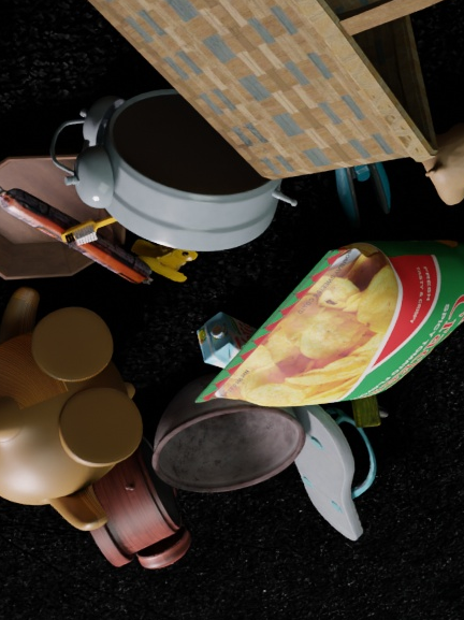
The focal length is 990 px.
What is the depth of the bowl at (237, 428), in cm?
93.9
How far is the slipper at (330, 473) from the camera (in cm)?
101.7
